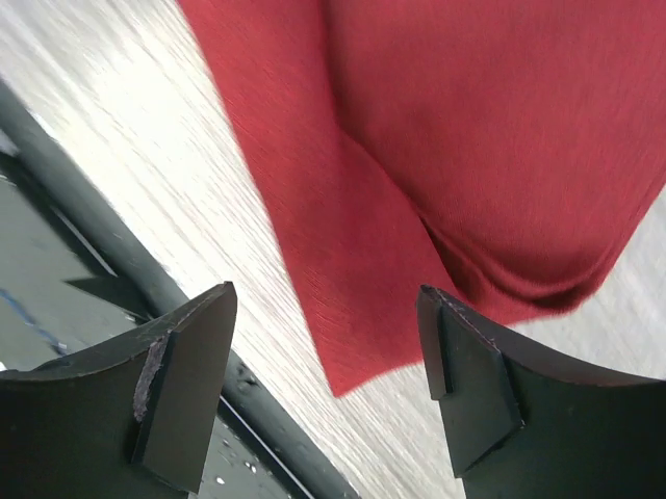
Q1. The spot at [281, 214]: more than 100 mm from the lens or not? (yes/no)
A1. yes

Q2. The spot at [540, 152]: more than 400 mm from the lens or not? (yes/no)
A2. no

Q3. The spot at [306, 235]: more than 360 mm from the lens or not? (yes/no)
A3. no

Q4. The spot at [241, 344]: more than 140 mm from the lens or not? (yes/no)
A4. yes

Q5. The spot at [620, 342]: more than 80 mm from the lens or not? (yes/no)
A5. yes

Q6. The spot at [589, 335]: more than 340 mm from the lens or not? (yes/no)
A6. no

